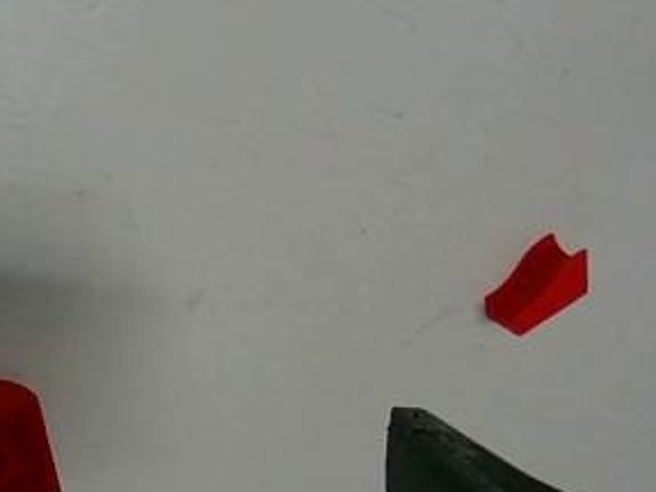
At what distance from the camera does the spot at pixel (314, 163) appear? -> 25.6 centimetres
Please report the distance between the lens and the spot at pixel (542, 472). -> 38.9 centimetres
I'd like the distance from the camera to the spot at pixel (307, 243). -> 26.5 centimetres
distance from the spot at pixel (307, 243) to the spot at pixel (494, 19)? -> 8.4 centimetres
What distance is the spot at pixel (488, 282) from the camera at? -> 32.0 centimetres
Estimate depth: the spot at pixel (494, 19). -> 27.5 centimetres
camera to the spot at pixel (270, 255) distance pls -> 25.9 centimetres
